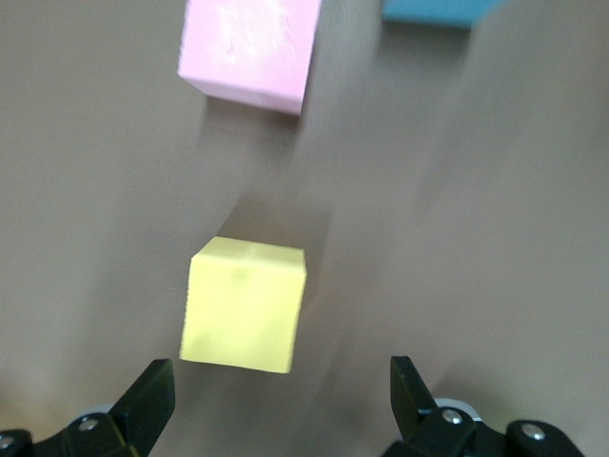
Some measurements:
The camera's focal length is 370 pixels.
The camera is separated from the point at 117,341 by 10.5 in.
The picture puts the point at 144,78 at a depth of 9.3 in.
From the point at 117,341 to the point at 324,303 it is 6.1 in.
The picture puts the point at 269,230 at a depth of 10.1 in.
